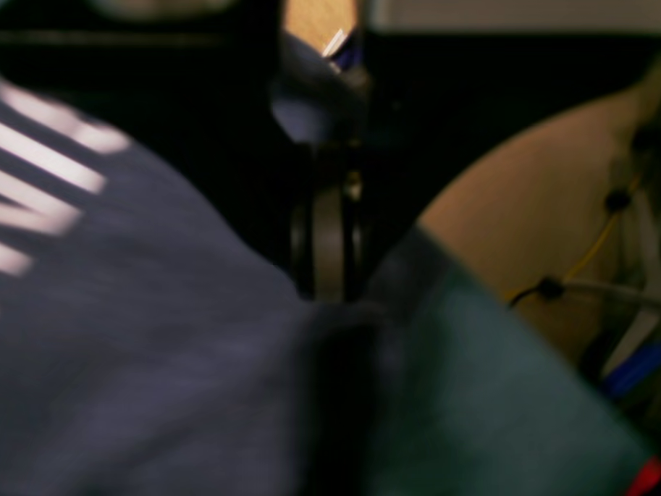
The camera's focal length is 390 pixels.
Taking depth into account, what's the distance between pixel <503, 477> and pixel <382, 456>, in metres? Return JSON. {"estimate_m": 0.107}
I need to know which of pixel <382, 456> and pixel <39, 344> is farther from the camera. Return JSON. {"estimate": "pixel <382, 456>"}
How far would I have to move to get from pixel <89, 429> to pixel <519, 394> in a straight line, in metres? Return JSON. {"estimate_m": 0.270}
